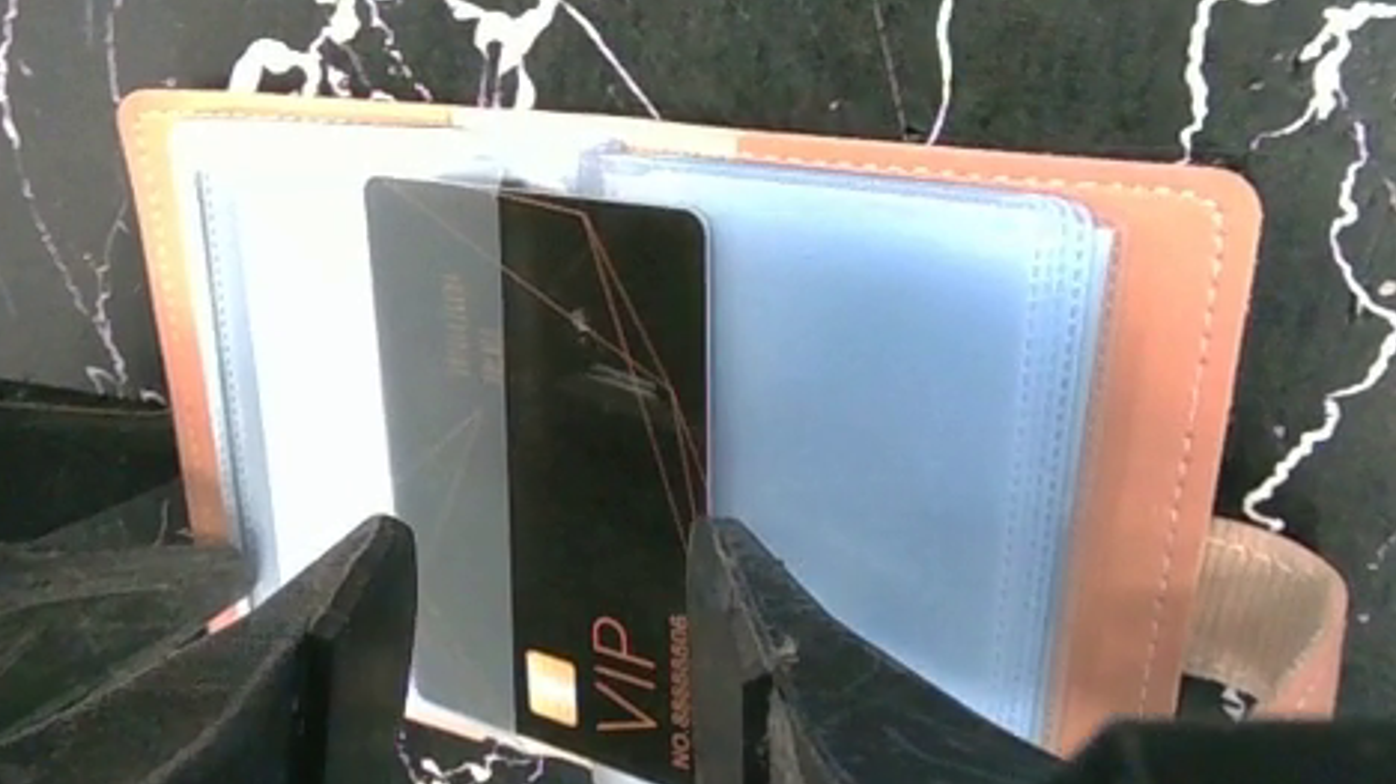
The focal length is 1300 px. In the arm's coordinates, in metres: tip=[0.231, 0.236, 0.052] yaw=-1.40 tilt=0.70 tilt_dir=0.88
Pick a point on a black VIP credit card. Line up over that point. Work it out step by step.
Black VIP credit card: pixel (568, 439)
Where the gripper would land: (651, 458)
Gap right in the image ~ -0.012 m
Gap up in the image ~ 0.000 m
Image right, in the arm's axes = (cos(yaw), sin(yaw)) = (cos(-1.40), sin(-1.40)) = (0.170, -0.985)
Image up, in the arm's axes = (-sin(yaw), cos(yaw)) = (0.985, 0.170)
Move = gap right * image right + gap up * image up = -0.012 * (0.170, -0.985) + 0.000 * (0.985, 0.170) = (-0.002, 0.012) m
New position = tip + move = (0.231, 0.236) + (-0.002, 0.012) = (0.229, 0.248) m
Distance to move = sqrt((-0.002)**2 + 0.012**2) = 0.012 m
Lined up before the move (within 0.02 m)? 0.012 < 0.02, so yes
